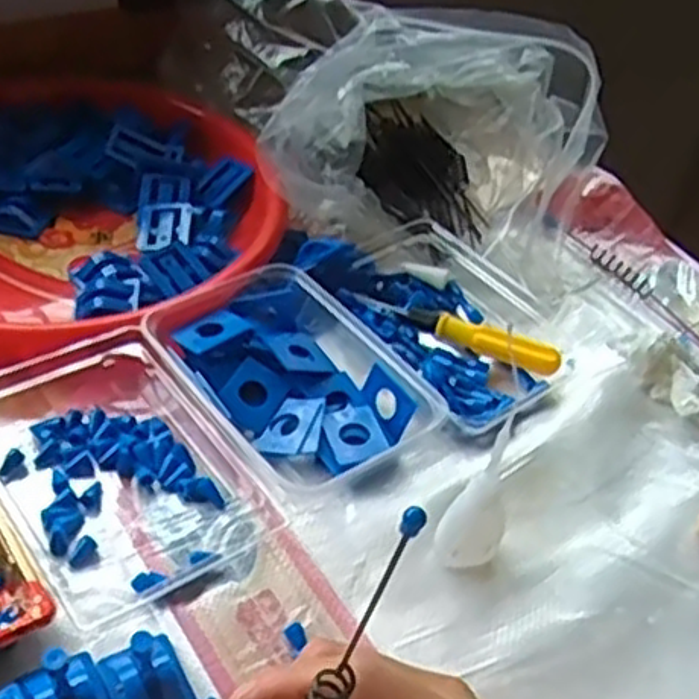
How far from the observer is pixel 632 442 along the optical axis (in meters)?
0.577

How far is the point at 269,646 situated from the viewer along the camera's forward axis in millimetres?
448

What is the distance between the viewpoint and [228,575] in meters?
0.476

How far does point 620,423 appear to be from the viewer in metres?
0.589

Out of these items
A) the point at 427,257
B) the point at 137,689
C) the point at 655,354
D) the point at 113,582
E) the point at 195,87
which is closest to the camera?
the point at 137,689

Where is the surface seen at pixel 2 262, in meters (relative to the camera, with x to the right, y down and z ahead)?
(-0.234, -0.059, 0.644)

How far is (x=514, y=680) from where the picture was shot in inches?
17.53

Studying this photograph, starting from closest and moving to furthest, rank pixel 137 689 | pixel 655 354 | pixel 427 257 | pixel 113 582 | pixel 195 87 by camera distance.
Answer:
pixel 137 689 → pixel 113 582 → pixel 655 354 → pixel 427 257 → pixel 195 87

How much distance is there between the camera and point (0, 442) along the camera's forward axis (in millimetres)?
529

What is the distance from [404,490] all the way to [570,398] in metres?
0.137

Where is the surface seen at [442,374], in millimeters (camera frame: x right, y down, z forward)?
(59, 16, 598)

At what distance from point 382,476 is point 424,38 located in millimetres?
353

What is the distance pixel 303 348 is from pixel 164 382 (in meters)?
0.090

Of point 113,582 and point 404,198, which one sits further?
point 404,198

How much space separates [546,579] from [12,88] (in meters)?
0.554

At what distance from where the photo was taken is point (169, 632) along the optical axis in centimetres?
45.3

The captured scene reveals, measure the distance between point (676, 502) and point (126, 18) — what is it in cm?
57.4

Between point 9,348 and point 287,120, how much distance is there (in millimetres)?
256

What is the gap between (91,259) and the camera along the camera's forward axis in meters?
0.643

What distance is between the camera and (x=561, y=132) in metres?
0.722

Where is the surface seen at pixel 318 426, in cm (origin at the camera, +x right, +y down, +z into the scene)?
(-1.8, 4.5, 54.7)

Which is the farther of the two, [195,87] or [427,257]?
[195,87]

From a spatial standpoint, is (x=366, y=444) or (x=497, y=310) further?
(x=497, y=310)
